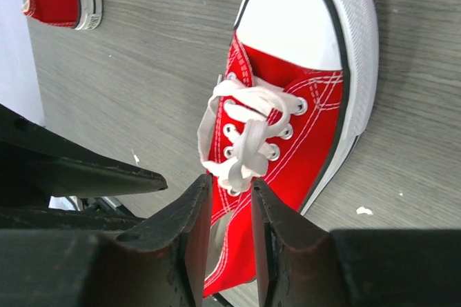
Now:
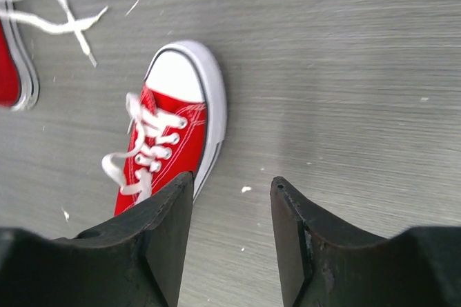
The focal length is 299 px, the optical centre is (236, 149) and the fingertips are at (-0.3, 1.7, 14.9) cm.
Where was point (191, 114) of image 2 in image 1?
[317, 92]
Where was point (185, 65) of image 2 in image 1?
out of view
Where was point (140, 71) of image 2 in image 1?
out of view
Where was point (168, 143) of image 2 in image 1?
[275, 138]
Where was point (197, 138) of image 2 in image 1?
[323, 132]
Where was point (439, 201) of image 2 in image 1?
out of view
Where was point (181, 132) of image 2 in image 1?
[297, 120]
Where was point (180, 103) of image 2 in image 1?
[298, 73]
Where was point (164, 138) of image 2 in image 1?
[268, 128]
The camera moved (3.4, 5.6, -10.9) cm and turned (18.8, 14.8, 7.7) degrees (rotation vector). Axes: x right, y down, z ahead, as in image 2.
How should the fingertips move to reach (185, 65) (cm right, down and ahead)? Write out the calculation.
Same point in image 1: out of view, so can't triangulate
Depth by eye ≈ 26.4 cm
Right of the camera = (x − centre x) × depth / focal length = (185 − 236) × 26.4 / 299 = -4.5 cm
Down from the camera = (y − centre y) × depth / focal length = (65 − 149) × 26.4 / 299 = -7.4 cm
Offset = (right, down, depth) − fingertips = (-4.5, -7.4, 26.4) − (-0.3, 1.7, 14.9) = (-4.2, -9.1, 11.5) cm
Would the fingertips close on that exact spot? no
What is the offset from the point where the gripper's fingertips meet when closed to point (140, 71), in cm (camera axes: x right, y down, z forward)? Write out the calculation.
Same point in image 1: out of view, so can't triangulate
Depth by eye ≈ 34.0 cm
Right of the camera = (x − centre x) × depth / focal length = (140 − 236) × 34.0 / 299 = -10.9 cm
Down from the camera = (y − centre y) × depth / focal length = (71 − 149) × 34.0 / 299 = -8.9 cm
Offset = (right, down, depth) − fingertips = (-10.9, -8.9, 34.0) − (-0.3, 1.7, 14.9) = (-10.6, -10.6, 19.1) cm
Would the fingertips close on that exact spot? no
